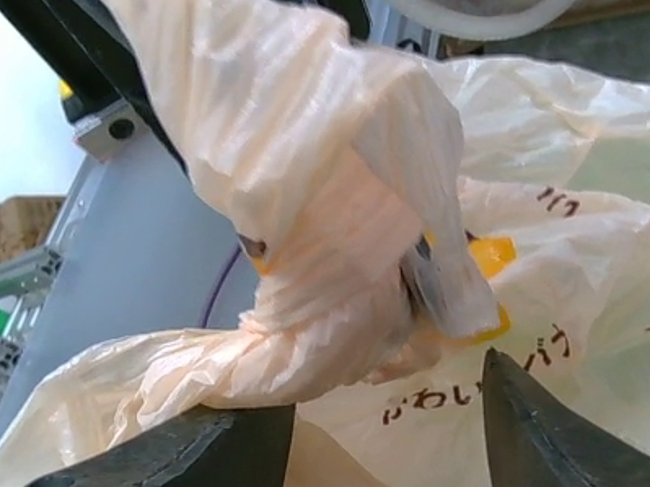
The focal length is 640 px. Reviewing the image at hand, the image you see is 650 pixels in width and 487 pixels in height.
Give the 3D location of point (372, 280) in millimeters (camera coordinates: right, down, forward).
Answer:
(8, 6, 108)

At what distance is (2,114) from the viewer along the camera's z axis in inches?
89.99

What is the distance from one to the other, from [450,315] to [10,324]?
0.802 metres

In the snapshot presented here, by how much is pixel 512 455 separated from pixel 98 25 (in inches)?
4.50

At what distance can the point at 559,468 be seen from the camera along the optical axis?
7.5 cm

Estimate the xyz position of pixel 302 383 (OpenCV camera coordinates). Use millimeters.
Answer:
(-4, 24, 109)

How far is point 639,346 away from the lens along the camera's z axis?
0.163m

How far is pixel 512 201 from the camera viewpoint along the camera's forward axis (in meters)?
0.175

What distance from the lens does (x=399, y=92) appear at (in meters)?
0.098

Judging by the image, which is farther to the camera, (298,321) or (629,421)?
(629,421)

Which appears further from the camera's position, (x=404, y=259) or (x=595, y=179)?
(x=595, y=179)

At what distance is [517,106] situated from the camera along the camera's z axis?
7.84 inches

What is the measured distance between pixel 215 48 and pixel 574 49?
39.8 centimetres

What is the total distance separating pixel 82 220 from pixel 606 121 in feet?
2.464

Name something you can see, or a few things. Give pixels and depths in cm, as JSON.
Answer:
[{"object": "twist", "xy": [307, 223], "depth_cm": 10.1}]

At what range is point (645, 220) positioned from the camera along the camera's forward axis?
0.522ft

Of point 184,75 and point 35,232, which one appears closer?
point 184,75

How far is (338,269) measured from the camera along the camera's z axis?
10.5 centimetres
